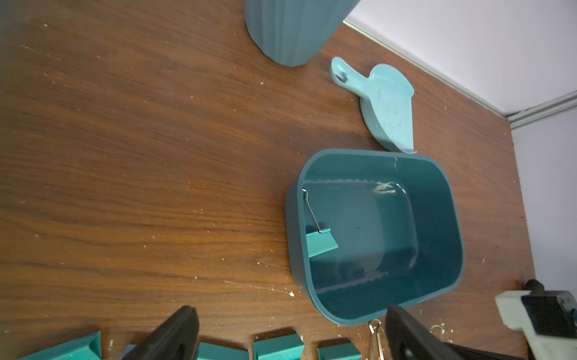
Query: is the dark teal storage box near column 381, row 198 left or right of the teal clip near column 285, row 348 in this picture? Return JSON.
Result: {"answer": "right"}
Query: Imagine someone sliding the dustpan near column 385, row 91 over to the teal clip. Right or left, in the image? Return JSON.
Result: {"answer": "left"}
Query: In this wrist-camera image, is the teal clip farther from the camera than the dustpan or closer to it? Return JSON.
Result: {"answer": "closer"}
Query: Suppose the dark teal storage box near column 381, row 198 doesn't move. Would the teal clip have to travel farther from the camera or closer to the camera to reach it? Return JSON.
Result: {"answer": "farther"}
Query: If the dustpan were slid to the teal clip, which way would it move in the image, down or up? Return JSON.
Result: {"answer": "down"}
